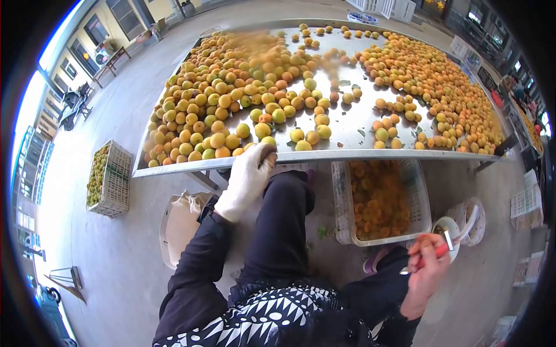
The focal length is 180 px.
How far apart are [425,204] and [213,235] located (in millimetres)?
725

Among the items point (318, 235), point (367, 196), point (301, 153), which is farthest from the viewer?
point (318, 235)

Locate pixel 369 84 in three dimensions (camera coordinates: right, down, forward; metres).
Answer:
(0.360, -0.427, 0.608)

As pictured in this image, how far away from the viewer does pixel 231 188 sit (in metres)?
0.32

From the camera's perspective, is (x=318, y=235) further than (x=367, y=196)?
Yes

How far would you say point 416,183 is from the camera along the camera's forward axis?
0.60 meters

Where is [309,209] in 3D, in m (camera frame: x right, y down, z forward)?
(0.068, 0.068, 0.492)

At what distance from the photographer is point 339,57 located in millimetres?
645

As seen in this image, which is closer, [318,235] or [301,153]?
[301,153]

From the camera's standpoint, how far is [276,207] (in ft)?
1.35

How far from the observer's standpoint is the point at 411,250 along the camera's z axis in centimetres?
23.5

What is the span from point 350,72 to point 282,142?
0.48m

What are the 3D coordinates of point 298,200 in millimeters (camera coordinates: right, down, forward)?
(33, 37, 426)

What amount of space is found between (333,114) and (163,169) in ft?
1.93

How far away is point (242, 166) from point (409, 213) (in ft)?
2.37

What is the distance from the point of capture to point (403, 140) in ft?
1.63

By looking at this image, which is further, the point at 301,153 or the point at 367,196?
the point at 367,196

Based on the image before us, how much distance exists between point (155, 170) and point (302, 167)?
2.241 feet

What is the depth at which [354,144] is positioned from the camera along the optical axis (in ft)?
1.64

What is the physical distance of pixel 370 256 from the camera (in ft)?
2.36

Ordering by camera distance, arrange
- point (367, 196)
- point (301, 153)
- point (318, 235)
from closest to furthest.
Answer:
point (301, 153) → point (367, 196) → point (318, 235)

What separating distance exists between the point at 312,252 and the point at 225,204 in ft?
1.96

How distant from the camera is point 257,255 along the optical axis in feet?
1.40
